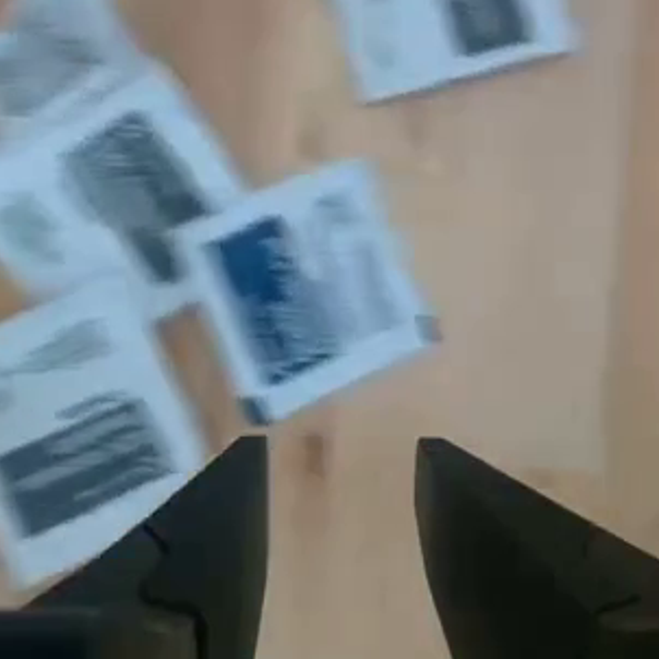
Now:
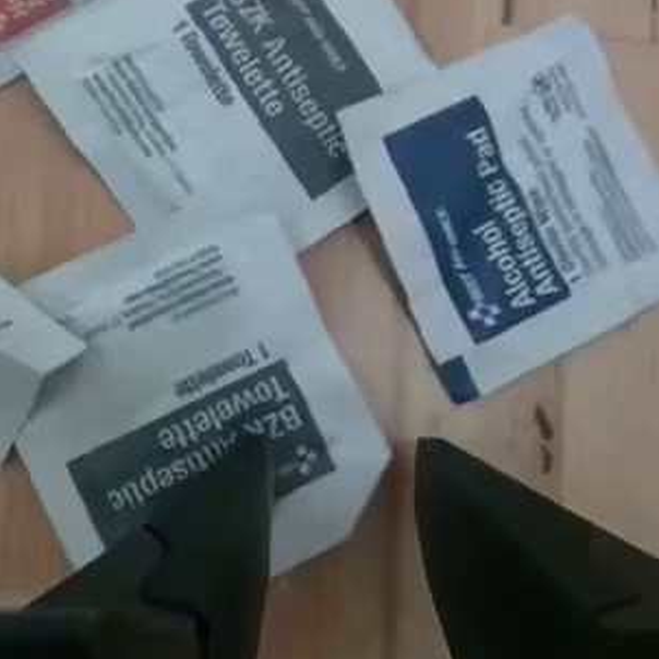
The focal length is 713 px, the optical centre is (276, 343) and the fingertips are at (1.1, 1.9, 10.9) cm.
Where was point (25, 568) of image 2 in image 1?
out of view
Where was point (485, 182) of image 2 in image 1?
[275, 273]
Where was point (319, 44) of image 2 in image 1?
[165, 179]
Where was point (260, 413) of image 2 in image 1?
[121, 432]
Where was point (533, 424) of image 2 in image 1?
[309, 441]
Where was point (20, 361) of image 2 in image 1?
out of view
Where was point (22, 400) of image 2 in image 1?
out of view
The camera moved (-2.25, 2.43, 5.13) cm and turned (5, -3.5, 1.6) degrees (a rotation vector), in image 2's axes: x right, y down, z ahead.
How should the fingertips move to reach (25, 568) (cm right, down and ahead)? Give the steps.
Same point in image 1: out of view, so can't triangulate
Estimated depth ≈ 10.5 cm
Right of the camera = (x - centre x) · depth / focal length = (25 - 276) · 10.5 / 713 = -3.7 cm
Down from the camera = (y - centre y) · depth / focal length = (568 - 343) · 10.5 / 713 = 3.3 cm
Offset = (right, down, depth) - fingertips = (-3.7, 3.3, 10.5) - (1.1, 1.9, 10.9) = (-4.8, 1.4, -0.4) cm
If I closed now, would that point be between the fingertips? maybe
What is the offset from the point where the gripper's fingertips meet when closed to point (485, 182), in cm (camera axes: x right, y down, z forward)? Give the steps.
Same point in image 1: (275, 273)
Lens distortion: small
With the camera's turn undone = (275, 273) rotated by (-5, 3.5, -1.6) degrees = (317, 335)
Parallax in x = 317 - 485 = -168 px
Pixels from centre = 317 - 276 = 41 px
Depth = (focal length · move right - pixels from centre · move ahead) / parallax = (713 · (-2.25) - 41 · 5.13) / (-168) = (-1604.25 - 210.33) / (-168) = -1814.58 / (-168) = 10.8 cm
Right of the camera = (x - centre x) · depth / focal length = (485 - 276) · 10.8 / 713 = 3.2 cm
Down from the camera = (y - centre y) · depth / focal length = (182 - 343) · 10.8 / 713 = -2.4 cm
Offset = (right, down, depth) - fingertips = (3.2, -2.4, 10.8) - (1.1, 1.9, 10.9) = (2.1, -4.3, -0.1) cm
If I closed now, would that point be between the fingertips? no
